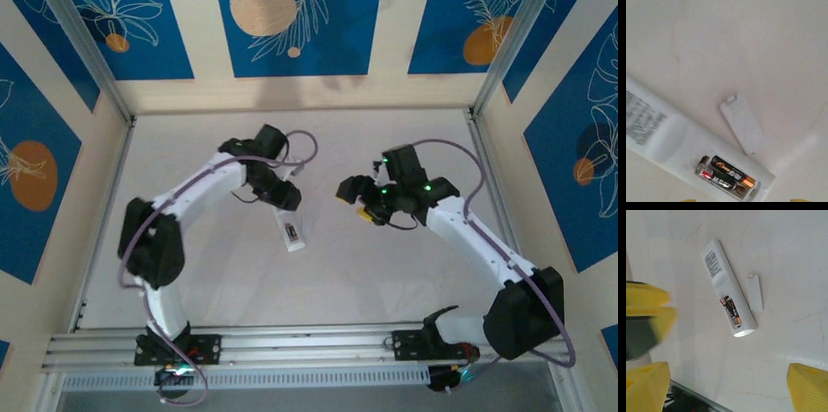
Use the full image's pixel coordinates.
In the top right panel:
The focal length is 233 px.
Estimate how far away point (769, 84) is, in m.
0.228
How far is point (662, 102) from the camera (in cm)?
18.7
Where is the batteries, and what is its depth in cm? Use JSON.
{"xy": [728, 178], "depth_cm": 20.9}
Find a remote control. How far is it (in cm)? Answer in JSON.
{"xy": [639, 117], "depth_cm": 18.1}
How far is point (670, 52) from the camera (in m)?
0.199
